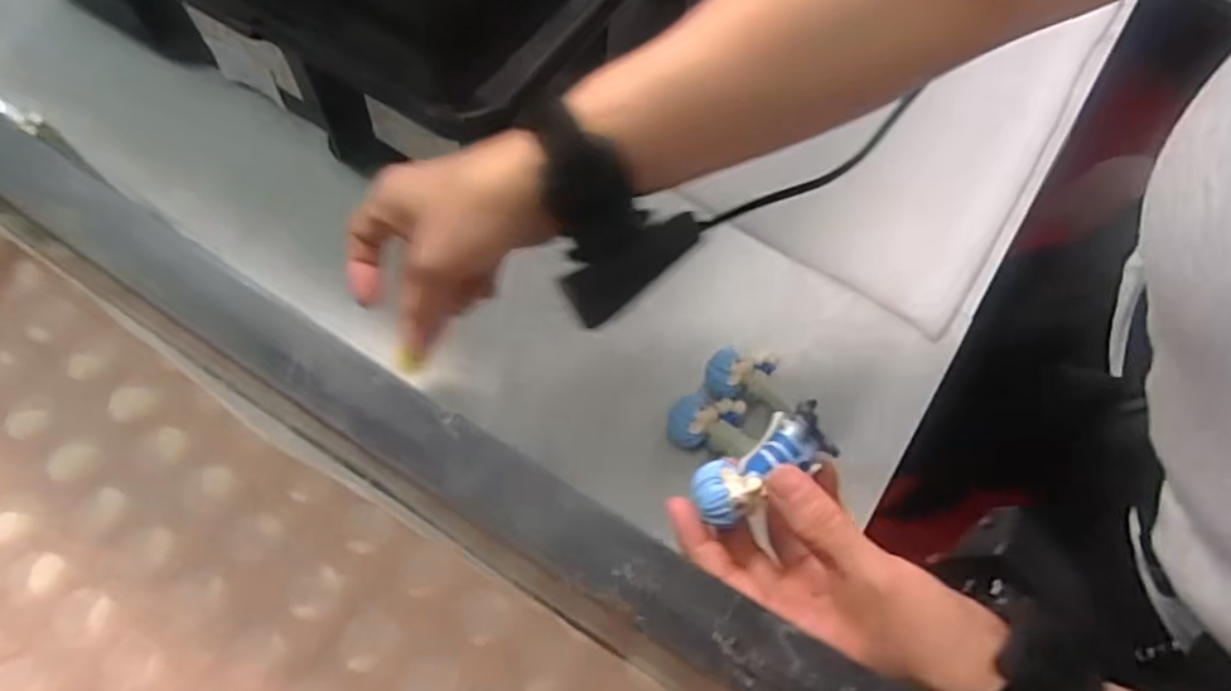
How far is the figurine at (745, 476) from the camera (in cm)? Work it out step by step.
Edge pixels: (696, 508), (819, 424)
Physical size ≈ 6.2 cm
Size in pixels = sqrt((819 - 696)^2 + (508 - 424)^2) = 149 px
Focal length ≈ 770 px
Depth = focal length * physical size / size in pixels = 770 * 6.2 / 149 = 32.0 cm
